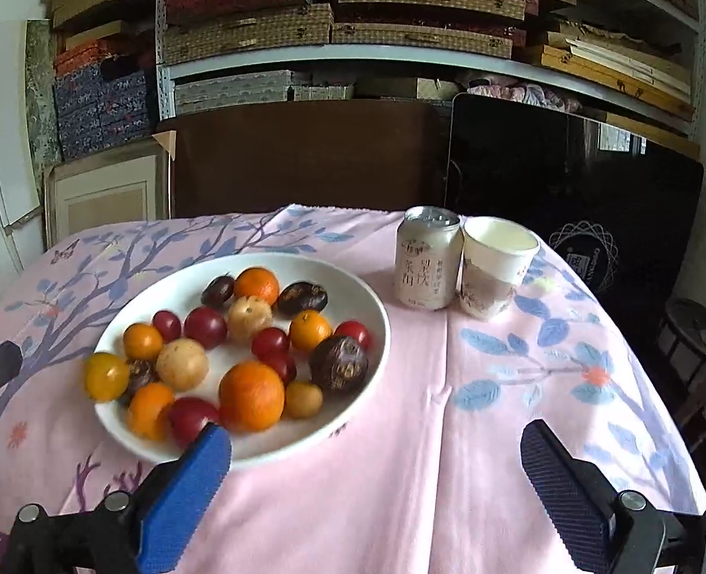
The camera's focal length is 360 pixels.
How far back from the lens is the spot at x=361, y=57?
Roughly 92.1 cm from the viewpoint.

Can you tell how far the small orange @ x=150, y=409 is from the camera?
Looks like 20.9 cm.

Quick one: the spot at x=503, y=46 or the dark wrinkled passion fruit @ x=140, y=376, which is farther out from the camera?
The spot at x=503, y=46 is the farther one.

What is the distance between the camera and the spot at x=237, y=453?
Roughly 21.4 cm from the viewpoint.

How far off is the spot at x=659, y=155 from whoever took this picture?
I'd estimate 81.4 cm.

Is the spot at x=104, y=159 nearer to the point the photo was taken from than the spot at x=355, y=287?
No.

